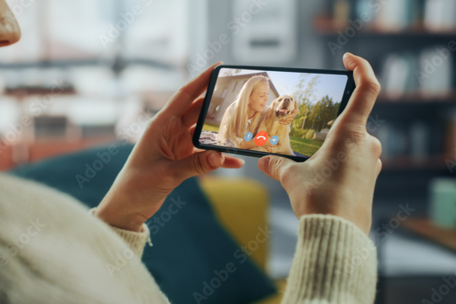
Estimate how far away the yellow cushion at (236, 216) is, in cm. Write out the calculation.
Endpoints: (199, 179), (266, 268)
Physical span ≈ 28.5 cm
Span in pixels = √((266 - 199)² + (268 - 179)²) = 111 px
Focal length ≈ 530 px
Distance from the camera = focal length × physical span / span in pixels = 530 × 28.5 / 111 = 136.1 cm
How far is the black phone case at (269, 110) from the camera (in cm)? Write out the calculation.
Endpoints: (202, 106), (341, 113)
Physical span ≈ 13.4 cm
Span in pixels = √((341 - 202)² + (113 - 106)²) = 139 px
Distance from the camera = focal length × physical span / span in pixels = 530 × 13.4 / 139 = 51.1 cm
